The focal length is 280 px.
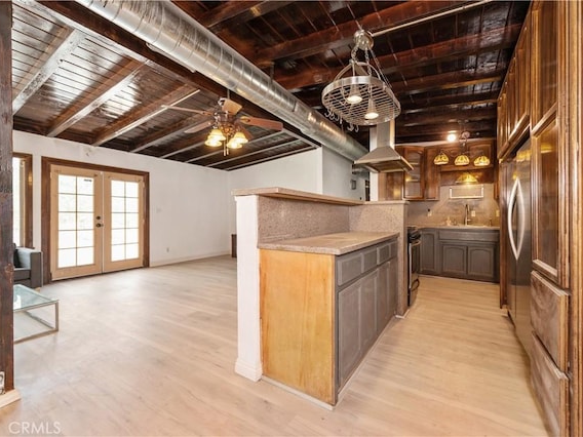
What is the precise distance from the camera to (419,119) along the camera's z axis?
4.82 m

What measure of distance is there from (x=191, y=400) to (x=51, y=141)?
542cm

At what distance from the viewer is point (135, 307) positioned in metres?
3.56

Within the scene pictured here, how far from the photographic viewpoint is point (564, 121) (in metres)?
1.21

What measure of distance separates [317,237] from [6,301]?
2145 millimetres

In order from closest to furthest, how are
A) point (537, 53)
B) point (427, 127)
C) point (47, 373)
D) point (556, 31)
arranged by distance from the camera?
point (556, 31) < point (537, 53) < point (47, 373) < point (427, 127)

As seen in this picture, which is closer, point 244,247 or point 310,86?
point 244,247

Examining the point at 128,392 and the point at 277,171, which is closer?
the point at 128,392

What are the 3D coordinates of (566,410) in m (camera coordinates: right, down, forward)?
(1.25, 0.88, 1.21)

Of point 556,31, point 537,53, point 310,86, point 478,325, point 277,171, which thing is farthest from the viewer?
point 277,171

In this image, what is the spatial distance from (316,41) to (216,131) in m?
1.61

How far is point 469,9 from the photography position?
2289mm

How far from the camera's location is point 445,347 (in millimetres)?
2357

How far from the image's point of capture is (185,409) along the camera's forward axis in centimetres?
166

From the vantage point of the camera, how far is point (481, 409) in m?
1.59

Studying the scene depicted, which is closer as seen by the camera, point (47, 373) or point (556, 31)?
point (556, 31)

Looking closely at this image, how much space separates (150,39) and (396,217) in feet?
9.31

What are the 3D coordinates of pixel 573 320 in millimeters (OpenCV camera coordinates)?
(1266, 459, 1189)

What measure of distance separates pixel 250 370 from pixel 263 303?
19.3 inches

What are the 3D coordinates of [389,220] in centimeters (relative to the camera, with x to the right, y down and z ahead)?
(115, 2, 318)

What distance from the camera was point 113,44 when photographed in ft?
8.45

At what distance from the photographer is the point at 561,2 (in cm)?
124

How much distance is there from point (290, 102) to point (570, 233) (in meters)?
3.09
